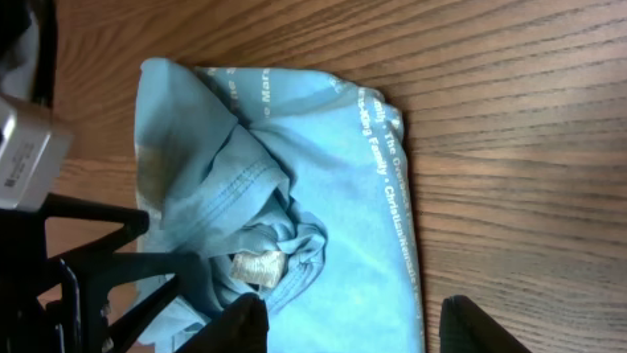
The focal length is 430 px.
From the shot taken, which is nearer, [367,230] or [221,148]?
[367,230]

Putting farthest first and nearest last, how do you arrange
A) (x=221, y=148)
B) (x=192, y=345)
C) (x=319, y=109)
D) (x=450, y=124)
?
(x=221, y=148) > (x=319, y=109) > (x=450, y=124) > (x=192, y=345)

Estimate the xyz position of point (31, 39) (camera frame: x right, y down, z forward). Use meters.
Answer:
(-0.278, -0.136, 0.442)

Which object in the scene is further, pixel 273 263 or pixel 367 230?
pixel 273 263

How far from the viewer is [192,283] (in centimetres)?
29.3

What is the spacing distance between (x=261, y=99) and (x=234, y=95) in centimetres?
2.4

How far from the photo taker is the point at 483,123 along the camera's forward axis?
8.66 inches

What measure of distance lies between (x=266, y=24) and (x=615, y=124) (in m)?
0.22

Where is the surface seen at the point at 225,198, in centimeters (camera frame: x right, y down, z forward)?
(-5.5, 1.4, 28.1)

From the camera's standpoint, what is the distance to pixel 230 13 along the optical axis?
1.025ft

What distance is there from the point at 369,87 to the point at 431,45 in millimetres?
45

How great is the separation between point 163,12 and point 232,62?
8.7cm

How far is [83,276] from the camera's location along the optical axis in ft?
0.65

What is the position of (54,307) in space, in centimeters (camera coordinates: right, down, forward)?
(-11.6, 5.9, 20.6)

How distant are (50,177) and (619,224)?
26.2 centimetres

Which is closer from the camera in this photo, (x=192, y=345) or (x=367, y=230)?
(x=192, y=345)

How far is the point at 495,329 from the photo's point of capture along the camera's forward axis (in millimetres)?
72

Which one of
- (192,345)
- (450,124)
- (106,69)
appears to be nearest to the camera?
(192,345)

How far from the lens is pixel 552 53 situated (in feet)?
0.64

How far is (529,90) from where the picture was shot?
20.3cm

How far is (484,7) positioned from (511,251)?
130mm

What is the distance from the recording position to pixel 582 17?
18.5 centimetres

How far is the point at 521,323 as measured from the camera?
0.740 feet
